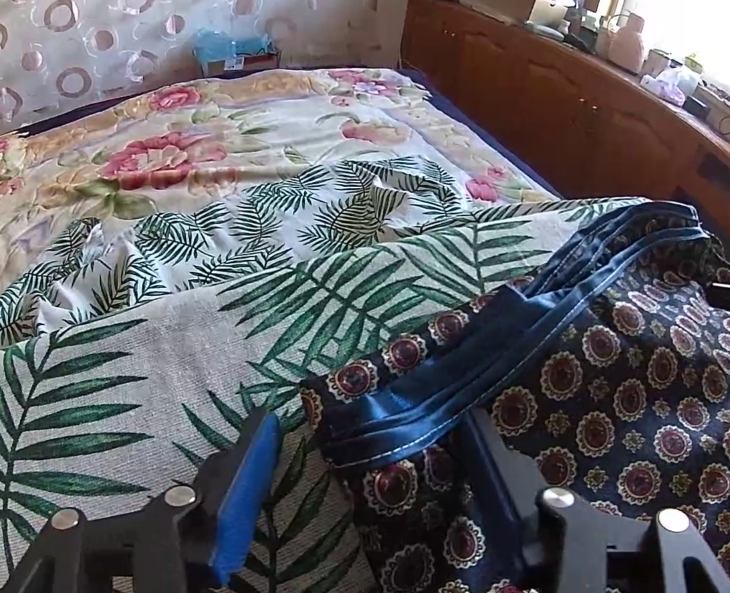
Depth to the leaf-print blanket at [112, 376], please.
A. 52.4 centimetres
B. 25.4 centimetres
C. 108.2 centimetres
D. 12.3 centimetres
D
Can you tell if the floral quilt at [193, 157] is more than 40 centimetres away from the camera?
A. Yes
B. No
A
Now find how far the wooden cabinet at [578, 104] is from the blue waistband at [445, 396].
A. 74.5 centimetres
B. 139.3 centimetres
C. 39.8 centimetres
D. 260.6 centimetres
B
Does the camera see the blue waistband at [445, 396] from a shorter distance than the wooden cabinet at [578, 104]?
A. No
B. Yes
B
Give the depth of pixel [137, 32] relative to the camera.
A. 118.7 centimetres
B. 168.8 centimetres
A
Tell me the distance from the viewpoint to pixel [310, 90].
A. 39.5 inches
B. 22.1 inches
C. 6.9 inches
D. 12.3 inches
A
